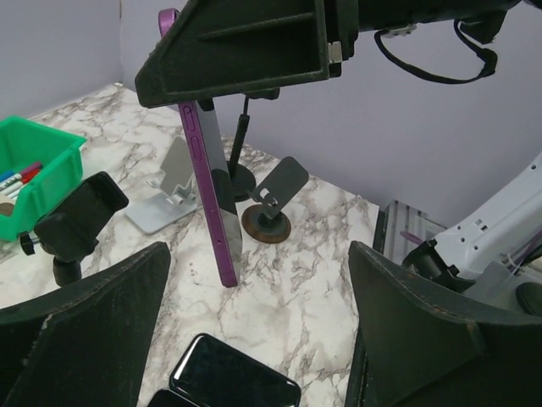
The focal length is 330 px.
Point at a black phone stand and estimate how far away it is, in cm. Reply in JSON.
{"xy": [66, 232], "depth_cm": 22.3}
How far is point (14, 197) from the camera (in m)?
0.484
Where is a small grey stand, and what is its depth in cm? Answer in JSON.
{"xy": [153, 214], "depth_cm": 55.1}
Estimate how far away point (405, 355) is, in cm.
8.7
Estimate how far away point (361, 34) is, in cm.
61.5
